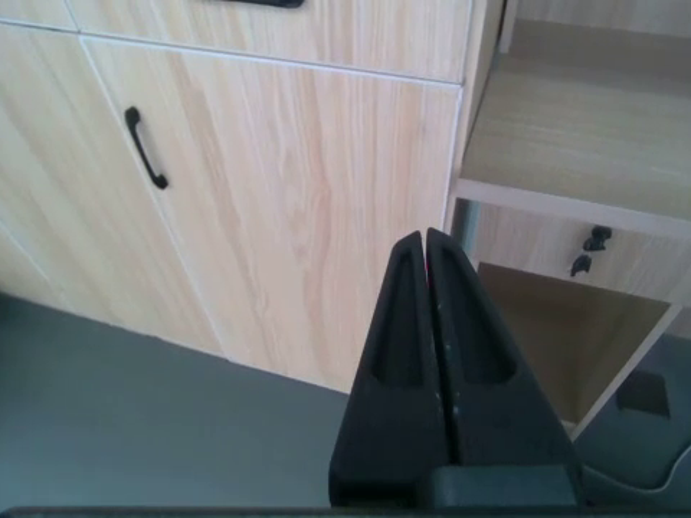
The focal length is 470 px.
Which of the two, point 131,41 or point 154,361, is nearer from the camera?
point 131,41

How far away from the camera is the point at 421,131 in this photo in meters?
0.48

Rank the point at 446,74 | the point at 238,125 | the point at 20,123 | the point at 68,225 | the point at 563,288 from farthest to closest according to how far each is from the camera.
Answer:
the point at 563,288 → the point at 68,225 → the point at 20,123 → the point at 238,125 → the point at 446,74

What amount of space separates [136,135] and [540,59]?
557mm

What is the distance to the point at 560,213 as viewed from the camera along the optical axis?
488 millimetres

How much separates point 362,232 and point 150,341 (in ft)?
2.41

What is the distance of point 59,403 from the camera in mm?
1040

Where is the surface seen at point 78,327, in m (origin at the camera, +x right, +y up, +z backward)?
(-0.636, -0.166, -1.158)

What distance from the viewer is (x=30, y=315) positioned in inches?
46.77

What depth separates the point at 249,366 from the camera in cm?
106.0

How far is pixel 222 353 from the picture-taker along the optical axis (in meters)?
1.00

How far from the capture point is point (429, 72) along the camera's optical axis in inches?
17.02

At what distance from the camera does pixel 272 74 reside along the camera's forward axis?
48.6 cm

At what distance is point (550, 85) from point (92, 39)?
0.56 metres

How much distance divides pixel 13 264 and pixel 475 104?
981 mm

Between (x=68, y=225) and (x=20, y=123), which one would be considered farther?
(x=68, y=225)

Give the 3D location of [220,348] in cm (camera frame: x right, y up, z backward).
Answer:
(-25.6, -18.9, -98.7)
